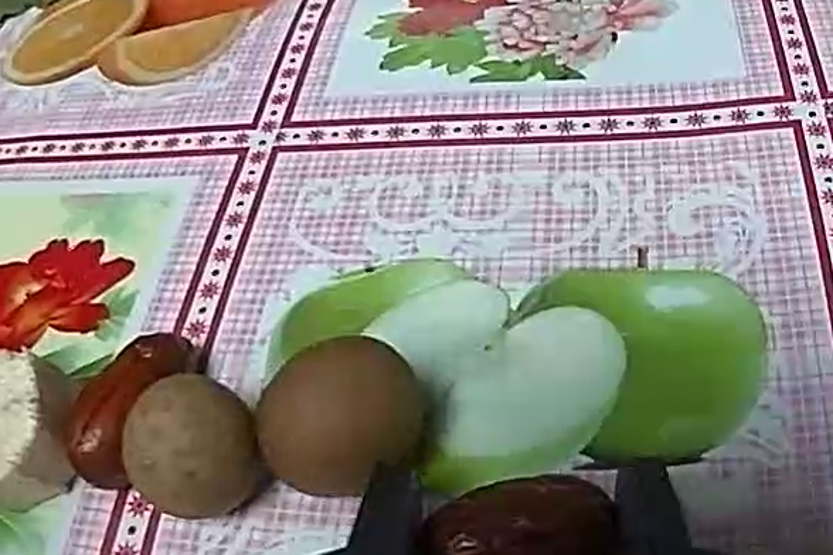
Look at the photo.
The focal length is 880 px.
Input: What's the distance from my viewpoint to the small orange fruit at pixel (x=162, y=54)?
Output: The small orange fruit at pixel (x=162, y=54) sits about 21.8 centimetres away.
